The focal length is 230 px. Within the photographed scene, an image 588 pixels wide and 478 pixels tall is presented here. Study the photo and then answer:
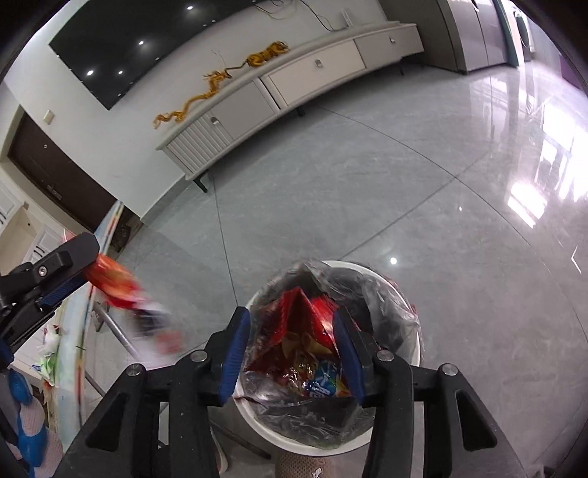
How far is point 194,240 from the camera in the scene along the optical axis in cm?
100.4

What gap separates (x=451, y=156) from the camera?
1.888 feet

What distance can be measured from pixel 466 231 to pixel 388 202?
249mm

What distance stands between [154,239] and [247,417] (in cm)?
139.6

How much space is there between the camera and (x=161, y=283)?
971mm

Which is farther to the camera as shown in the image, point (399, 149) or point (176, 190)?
point (176, 190)

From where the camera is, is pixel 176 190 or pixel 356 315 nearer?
pixel 356 315

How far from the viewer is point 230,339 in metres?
0.09

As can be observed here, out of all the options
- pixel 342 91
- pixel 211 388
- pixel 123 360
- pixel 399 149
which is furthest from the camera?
pixel 342 91

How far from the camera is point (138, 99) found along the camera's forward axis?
86.1 centimetres

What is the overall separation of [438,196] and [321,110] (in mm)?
931

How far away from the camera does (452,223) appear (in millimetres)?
483

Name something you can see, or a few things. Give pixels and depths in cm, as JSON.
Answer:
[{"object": "lined trash bin", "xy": [413, 349], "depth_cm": 18.6}]

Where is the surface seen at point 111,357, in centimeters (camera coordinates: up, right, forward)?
(-61.5, -108.3, 94.4)

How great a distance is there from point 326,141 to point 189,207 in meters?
0.85

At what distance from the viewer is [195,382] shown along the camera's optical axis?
6.4cm

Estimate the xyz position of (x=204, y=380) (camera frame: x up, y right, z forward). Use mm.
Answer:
(-45, -31, 69)

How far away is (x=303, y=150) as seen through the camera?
960 millimetres
